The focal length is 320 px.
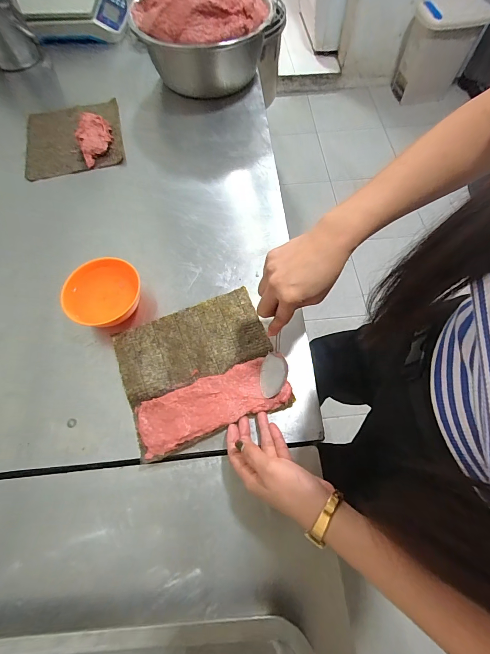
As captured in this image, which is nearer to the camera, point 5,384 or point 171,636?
point 171,636

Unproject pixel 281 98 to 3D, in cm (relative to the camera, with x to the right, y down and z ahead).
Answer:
(22.7, -142.5, 188.8)

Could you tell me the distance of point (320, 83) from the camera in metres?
1.907

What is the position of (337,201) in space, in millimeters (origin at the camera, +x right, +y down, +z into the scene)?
(503, -688, 1675)

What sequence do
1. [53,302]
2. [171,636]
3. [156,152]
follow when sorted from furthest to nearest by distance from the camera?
[156,152]
[53,302]
[171,636]

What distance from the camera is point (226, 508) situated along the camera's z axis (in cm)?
37.8

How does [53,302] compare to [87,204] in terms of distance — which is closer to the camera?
[53,302]

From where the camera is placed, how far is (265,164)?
22.90 inches

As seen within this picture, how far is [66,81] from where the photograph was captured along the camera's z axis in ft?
2.503

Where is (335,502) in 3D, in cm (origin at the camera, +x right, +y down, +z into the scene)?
(8.0, 15.3, 28.6)

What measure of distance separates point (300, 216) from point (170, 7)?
50.72 inches

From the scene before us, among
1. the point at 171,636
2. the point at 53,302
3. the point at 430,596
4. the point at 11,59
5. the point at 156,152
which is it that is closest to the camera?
the point at 430,596

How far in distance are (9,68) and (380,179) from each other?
921 millimetres

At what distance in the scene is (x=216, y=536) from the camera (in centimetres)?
36.7

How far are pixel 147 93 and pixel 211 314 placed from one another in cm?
56.8

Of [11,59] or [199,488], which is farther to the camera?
[11,59]

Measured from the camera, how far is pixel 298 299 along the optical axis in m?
0.327

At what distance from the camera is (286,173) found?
1.684 m

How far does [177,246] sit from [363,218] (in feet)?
1.029

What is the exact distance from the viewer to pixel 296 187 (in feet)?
5.297

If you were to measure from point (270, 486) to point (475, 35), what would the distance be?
234.3 cm

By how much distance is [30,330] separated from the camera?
46.8 centimetres

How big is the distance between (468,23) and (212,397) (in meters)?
2.245
